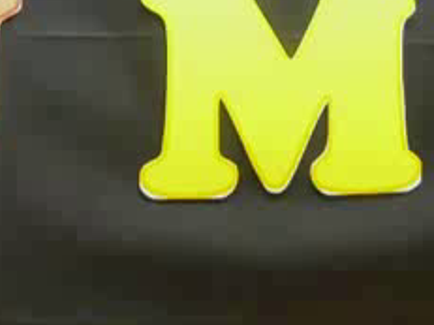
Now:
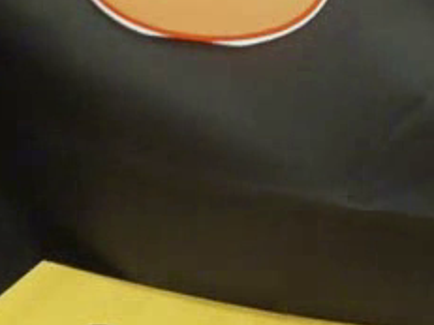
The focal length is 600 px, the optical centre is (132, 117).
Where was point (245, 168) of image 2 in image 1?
out of view
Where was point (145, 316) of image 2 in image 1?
out of view
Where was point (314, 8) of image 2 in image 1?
out of view
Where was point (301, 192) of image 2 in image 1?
out of view
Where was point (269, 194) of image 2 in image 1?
out of view
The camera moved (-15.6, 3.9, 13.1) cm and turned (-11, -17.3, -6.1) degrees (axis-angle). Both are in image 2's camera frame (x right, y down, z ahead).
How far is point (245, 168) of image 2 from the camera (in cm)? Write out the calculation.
In image 1: out of view, so can't triangulate
Estimated depth: about 62.8 cm
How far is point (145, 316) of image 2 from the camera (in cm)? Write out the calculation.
In image 1: out of view, so can't triangulate
Estimated depth: about 65.9 cm
